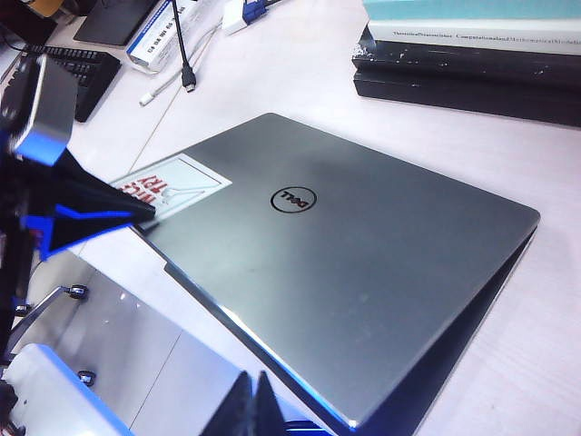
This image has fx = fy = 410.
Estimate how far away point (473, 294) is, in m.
0.249
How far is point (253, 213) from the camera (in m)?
0.335
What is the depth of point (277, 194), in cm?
35.5
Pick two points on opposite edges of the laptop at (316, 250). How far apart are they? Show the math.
Real span ~ 23.8 cm
Edges: (217, 191), (469, 342)
Span in pixels = sqrt((469 - 217)**2 + (342 - 191)**2) = 294 px
